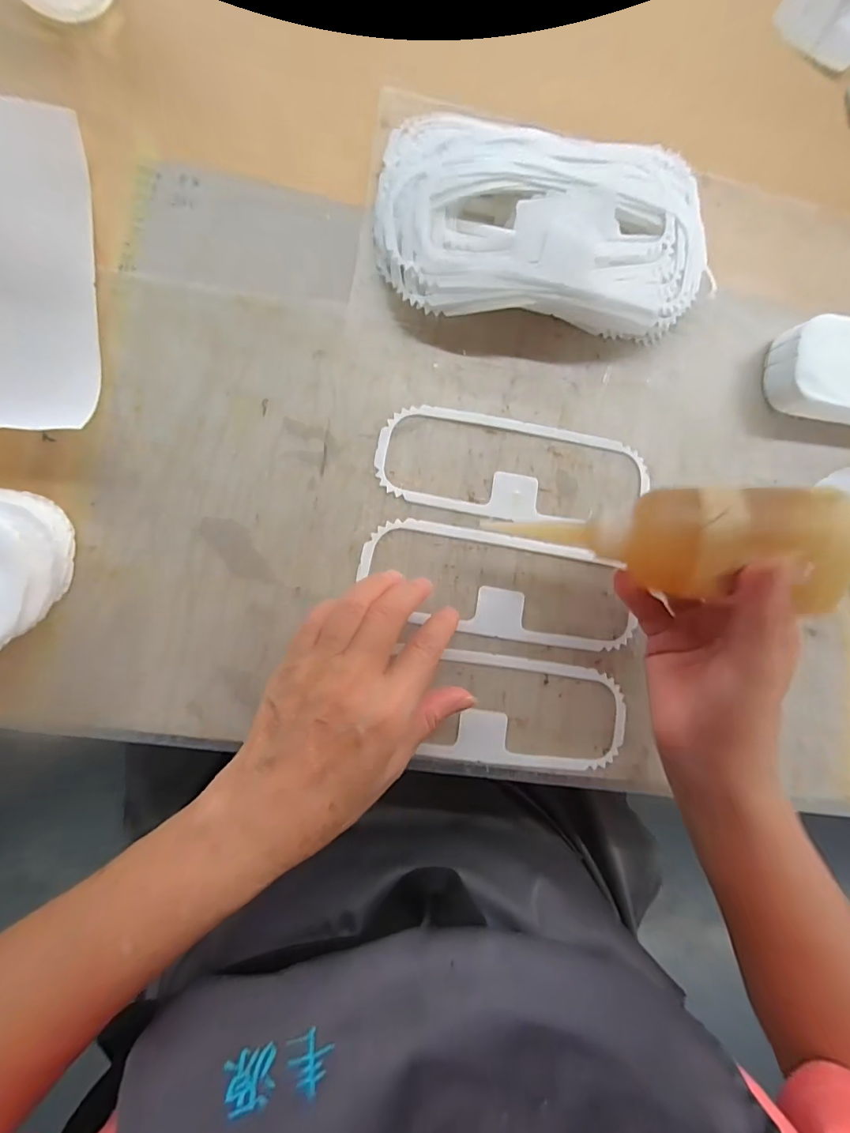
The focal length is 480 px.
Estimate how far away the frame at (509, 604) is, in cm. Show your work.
Endpoints: (359, 558), (635, 618)
True size ≈ 19.1 cm
Apparent size = sqrt((635 - 359)^2 + (618 - 558)^2) = 282 px
Distance from the camera = focal length * true size / apparent size = 480 * 19.1 / 282 = 32.5 cm
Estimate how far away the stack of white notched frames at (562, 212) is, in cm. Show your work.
Endpoints: (372, 205), (706, 250)
True size ≈ 22.3 cm
Apparent size = sqrt((706 - 372)^2 + (250 - 205)^2) = 337 px
Distance from the camera = focal length * true size / apparent size = 480 * 22.3 / 337 = 31.8 cm
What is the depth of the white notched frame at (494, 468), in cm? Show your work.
Endpoints: (376, 440), (648, 489)
True size ≈ 19.1 cm
Apparent size = sqrt((648 - 376)^2 + (489 - 440)^2) = 276 px
Distance from the camera = focal length * true size / apparent size = 480 * 19.1 / 276 = 33.2 cm
